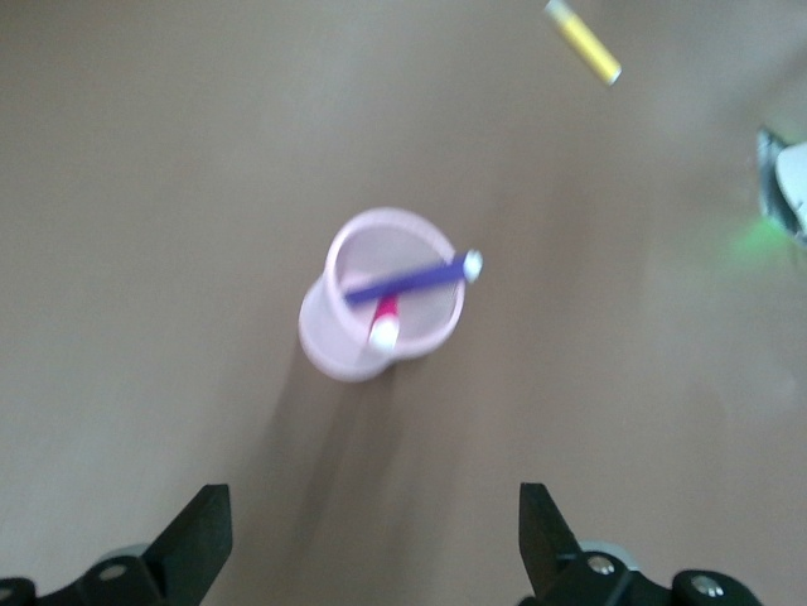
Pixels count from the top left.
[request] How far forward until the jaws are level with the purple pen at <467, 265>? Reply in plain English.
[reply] Close to 10.0 cm.
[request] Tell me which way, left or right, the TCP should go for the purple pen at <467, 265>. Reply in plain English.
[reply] My answer: right.
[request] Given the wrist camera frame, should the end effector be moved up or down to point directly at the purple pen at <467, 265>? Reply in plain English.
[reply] Up, in the camera frame.
